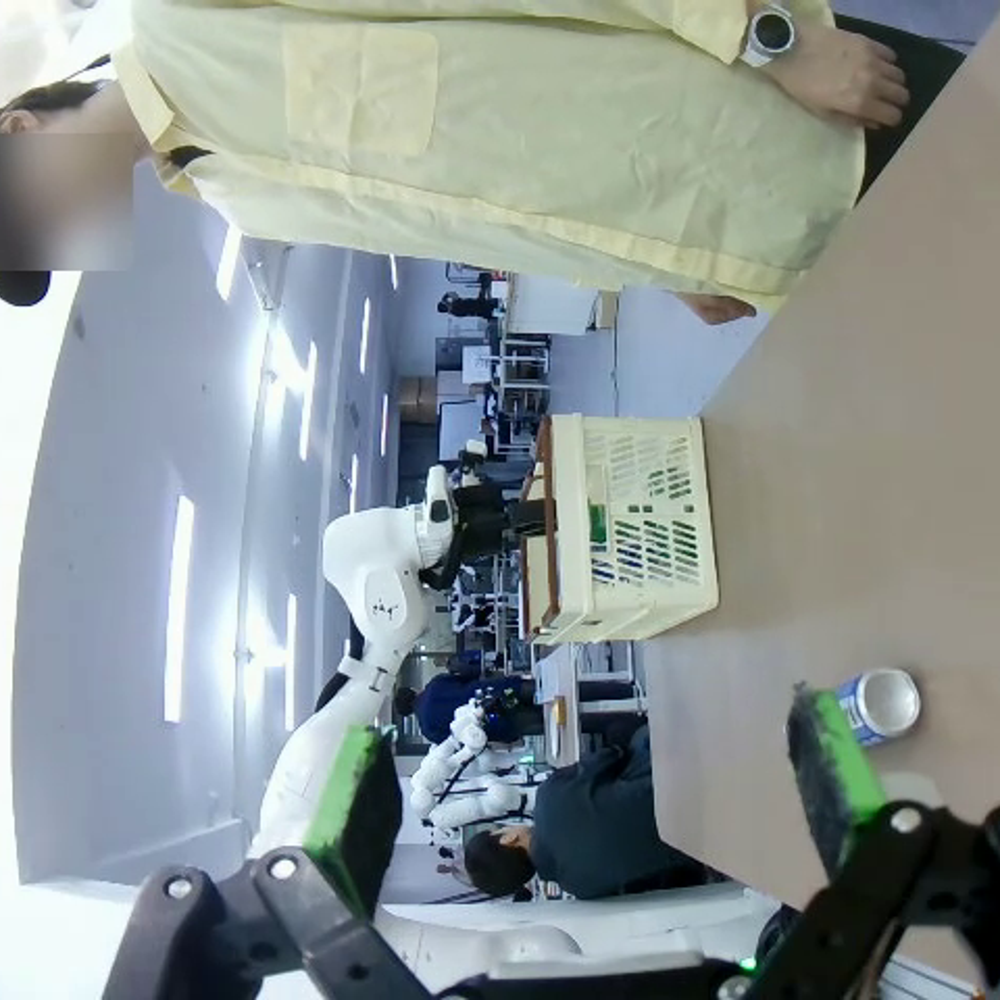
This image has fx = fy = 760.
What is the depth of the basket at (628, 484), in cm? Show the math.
Physical size ≈ 18.6 cm
Opposite edges: (549, 530), (711, 534)
Size in pixels = sqrt((711 - 549)^2 + (534 - 530)^2) = 162 px
Depth = focal length * physical size / size in pixels = 760 * 18.6 / 162 = 87.3 cm
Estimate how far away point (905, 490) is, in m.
0.485
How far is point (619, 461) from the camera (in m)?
0.846
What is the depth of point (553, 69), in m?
0.527
